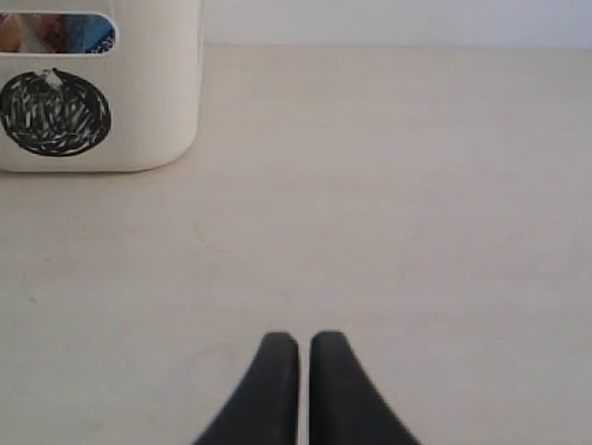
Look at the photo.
What distance separates the tabletop at x=469, y=213 from the spot at pixel x=452, y=89? (in mm) A rough figure will do.
about 186 mm
The spot at pixel x=419, y=427 — depth? (in mm) A rough figure will do.
about 322 mm
